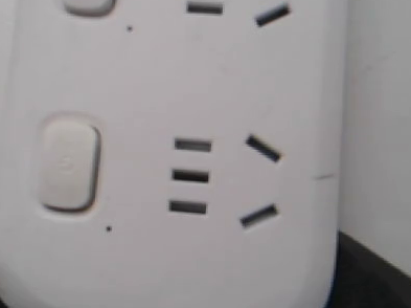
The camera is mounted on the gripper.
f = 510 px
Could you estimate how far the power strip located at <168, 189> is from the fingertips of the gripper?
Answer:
About 32 mm.
